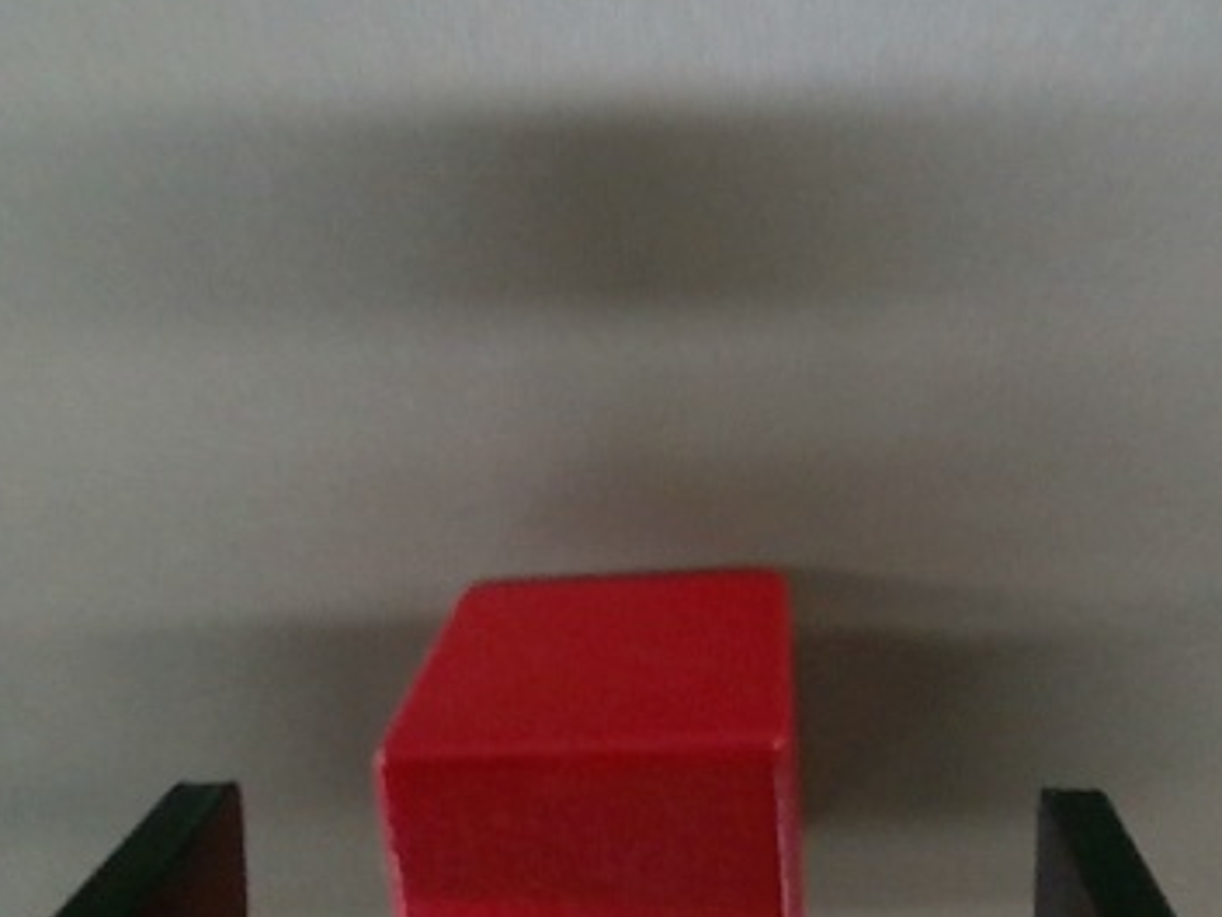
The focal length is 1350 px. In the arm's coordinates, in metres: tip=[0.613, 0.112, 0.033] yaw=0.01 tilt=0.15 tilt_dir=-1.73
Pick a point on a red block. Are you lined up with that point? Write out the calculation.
Red block: pixel (598, 831)
Going straight down, the gripper lands at: (645, 819)
Error right in the picture ~ -0.006 m
Error up in the picture ~ -0.001 m
Picture right, in the arm's axes = (cos(yaw), sin(yaw)) = (cos(0.01), sin(0.01)) = (1.000, 0.010)
Picture up, in the arm's axes = (-sin(yaw), cos(yaw)) = (-0.010, 1.000)
Move = error right * picture right + error up * picture up = -0.006 * (1.000, 0.010) + (-0.001) * (-0.010, 1.000) = (-0.006, -0.001) m
New position = tip + move = (0.613, 0.112) + (-0.006, -0.001) = (0.607, 0.111) m
Distance to move = sqrt((-0.006)**2 + (-0.001)**2) = 0.006 m
Lined up (within 0.02 m)? 0.006 < 0.02, so yes
